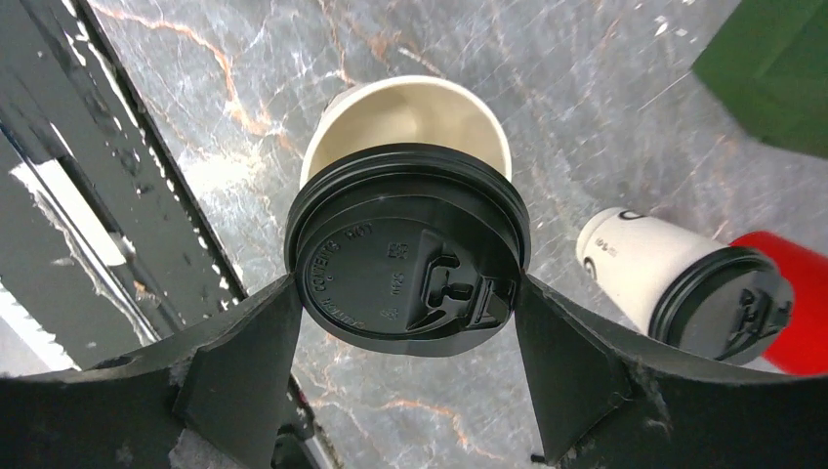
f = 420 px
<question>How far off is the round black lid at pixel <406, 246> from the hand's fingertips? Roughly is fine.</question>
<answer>Roughly 0.02 meters.</answer>
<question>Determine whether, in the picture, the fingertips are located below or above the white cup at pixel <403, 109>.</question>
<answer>Below.</answer>
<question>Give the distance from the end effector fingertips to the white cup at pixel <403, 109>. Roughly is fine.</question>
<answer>Roughly 0.15 meters.</answer>
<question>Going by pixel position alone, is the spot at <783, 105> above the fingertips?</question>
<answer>Yes.</answer>
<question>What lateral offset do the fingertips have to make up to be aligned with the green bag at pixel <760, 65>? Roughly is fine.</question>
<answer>Right 0.22 meters.</answer>
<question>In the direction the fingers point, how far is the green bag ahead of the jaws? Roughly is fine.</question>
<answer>Roughly 0.17 meters.</answer>
